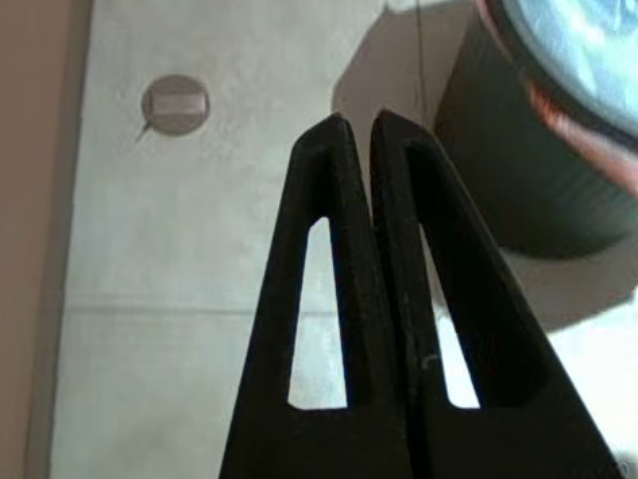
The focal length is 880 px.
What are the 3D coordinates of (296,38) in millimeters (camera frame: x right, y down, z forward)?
(-24, -186, 795)

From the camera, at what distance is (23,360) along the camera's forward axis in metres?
0.587

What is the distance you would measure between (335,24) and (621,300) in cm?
34.8

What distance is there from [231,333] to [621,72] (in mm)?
357

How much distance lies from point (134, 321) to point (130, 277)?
36mm

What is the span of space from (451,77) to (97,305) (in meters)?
0.355

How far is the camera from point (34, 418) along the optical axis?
0.606m

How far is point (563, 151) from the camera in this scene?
1.826 feet

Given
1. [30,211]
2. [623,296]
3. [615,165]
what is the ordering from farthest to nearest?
[623,296] → [30,211] → [615,165]

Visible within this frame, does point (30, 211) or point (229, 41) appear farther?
point (229, 41)

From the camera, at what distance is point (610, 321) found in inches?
28.39

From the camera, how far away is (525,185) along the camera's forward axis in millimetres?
632

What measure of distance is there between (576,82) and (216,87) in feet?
1.222

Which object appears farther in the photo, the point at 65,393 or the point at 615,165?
the point at 65,393

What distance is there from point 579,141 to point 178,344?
35.1 cm

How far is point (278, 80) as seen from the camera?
2.548 ft

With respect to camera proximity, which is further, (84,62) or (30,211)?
(84,62)

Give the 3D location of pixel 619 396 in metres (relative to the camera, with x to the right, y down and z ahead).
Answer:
(0.232, 0.121, 0.701)

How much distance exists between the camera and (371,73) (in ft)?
2.602

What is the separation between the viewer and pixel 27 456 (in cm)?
59.1

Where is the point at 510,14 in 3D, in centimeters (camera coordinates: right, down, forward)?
(10.5, -12.6, 48.3)

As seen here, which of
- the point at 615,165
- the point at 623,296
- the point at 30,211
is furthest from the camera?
the point at 623,296

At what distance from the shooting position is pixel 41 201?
2.080 ft
